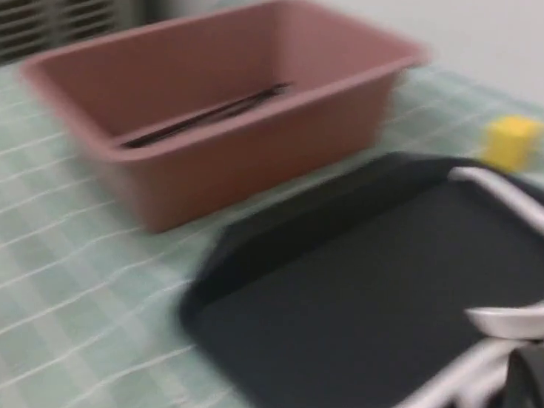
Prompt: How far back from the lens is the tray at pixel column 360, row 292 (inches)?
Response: The tray at pixel column 360, row 292 sits about 17.0 inches away.

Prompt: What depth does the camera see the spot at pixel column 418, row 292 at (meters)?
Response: 0.429 meters.

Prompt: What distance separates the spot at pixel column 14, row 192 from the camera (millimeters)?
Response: Its depth is about 557 millimeters.

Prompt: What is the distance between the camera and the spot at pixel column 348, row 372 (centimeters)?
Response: Looks like 37.7 centimeters.

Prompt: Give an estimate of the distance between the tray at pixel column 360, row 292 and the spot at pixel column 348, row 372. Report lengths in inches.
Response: Straight line: 2.7 inches.

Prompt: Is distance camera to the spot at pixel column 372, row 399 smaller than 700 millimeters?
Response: Yes.

